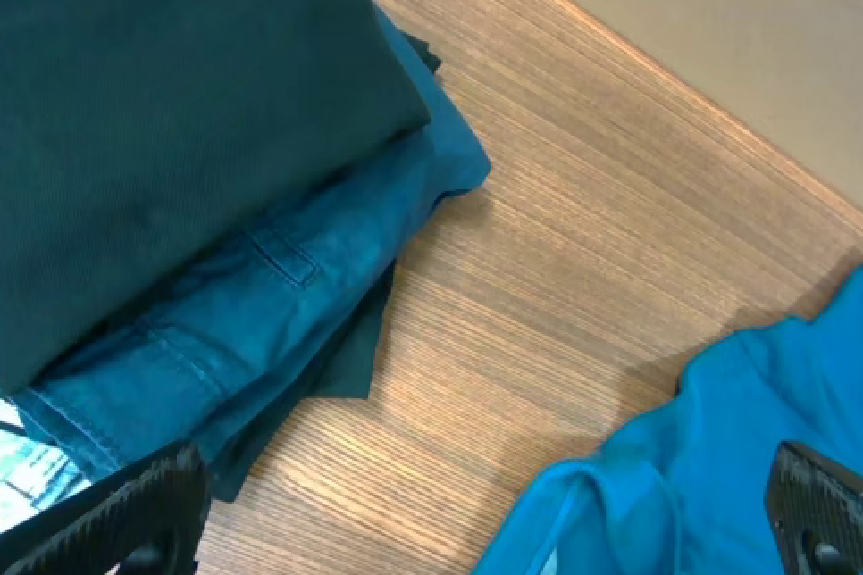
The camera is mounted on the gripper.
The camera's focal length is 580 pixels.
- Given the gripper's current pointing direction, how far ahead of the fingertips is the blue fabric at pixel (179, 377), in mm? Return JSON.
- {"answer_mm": 100}
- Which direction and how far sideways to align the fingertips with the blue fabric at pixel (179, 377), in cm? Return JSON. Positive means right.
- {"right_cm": -11}
